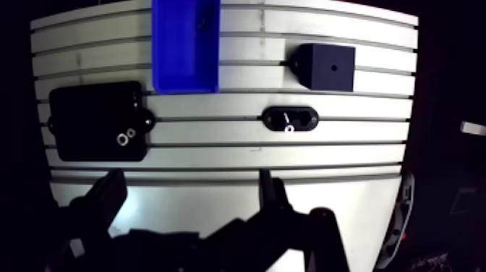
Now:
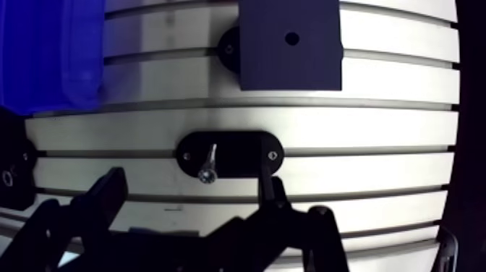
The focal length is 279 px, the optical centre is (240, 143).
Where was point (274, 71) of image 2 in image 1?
[326, 82]
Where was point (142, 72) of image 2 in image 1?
[244, 72]
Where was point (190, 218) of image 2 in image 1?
[265, 155]
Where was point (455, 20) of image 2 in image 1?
[416, 47]
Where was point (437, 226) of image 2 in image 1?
[400, 166]
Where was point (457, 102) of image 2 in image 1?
[412, 94]
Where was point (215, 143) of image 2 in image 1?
[285, 112]
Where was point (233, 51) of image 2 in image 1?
[298, 65]
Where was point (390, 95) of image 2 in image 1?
[374, 90]
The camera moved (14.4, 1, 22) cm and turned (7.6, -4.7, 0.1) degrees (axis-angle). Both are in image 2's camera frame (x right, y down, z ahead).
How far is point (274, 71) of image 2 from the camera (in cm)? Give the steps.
In image 1: (326, 82)
Lens distortion: too large to triangulate
Depth by eye ≈ 18.9 cm
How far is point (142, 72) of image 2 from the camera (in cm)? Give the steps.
In image 1: (244, 72)
Lens distortion: too large to triangulate
Depth by eye ≈ 26.0 cm
